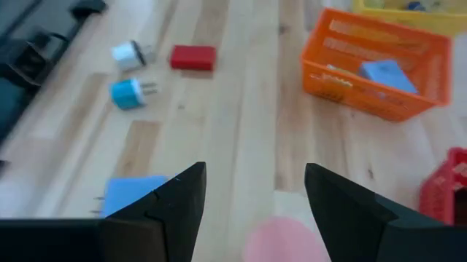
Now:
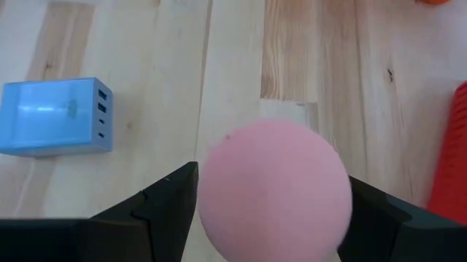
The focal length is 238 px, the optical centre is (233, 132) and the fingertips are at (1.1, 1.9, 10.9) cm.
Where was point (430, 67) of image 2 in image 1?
[400, 167]
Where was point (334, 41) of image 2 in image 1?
[327, 148]
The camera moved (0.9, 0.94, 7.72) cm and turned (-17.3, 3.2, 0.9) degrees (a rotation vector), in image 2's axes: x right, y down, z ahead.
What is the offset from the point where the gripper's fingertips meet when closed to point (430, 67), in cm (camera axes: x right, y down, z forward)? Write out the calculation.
Match in image 1: (400, 167)
Lens distortion: small
With the camera's turn undone = (400, 167) rotated by (17.3, -3.2, -0.9) degrees = (381, 92)
Parallax in x = 381 - 430 = -49 px
Pixels from centre = 381 - 233 = 148 px
Depth = (focal length × move right - pixels from centre × move ahead) / parallax = (238 × 0.9 - 148 × 7.72) / (-49) = (214.2 - 1142.56) / (-49) = -928.36 / (-49) = 18.9 cm
Right of the camera ≈ 15.9 cm
Down from the camera ≈ -5.3 cm
From the fingertips = (right, down, depth) - fingertips = (15.9, -5.3, 18.9) - (1.1, 1.9, 10.9) = (14.8, -7.2, 8.0) cm
Between the fingers? no
